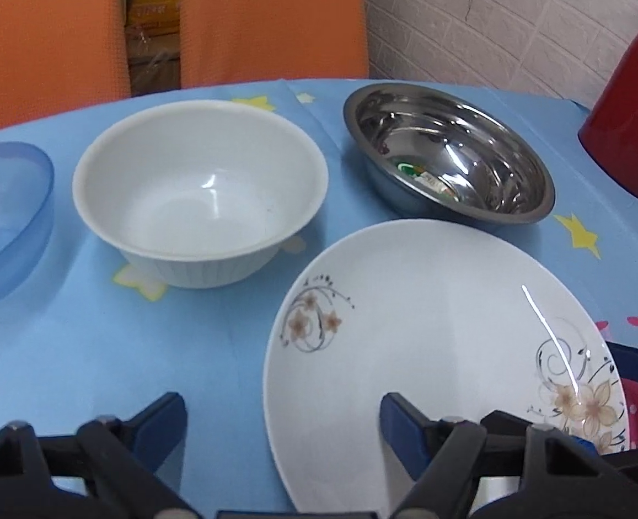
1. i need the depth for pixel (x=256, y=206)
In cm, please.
22.2 cm
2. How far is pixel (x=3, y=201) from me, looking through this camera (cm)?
18.5 cm
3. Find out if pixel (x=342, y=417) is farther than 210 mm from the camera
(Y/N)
N
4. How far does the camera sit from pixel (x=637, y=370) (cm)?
17.5 cm
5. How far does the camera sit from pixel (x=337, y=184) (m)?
0.257 m
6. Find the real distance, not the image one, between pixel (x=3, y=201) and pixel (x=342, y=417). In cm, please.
22.0 cm
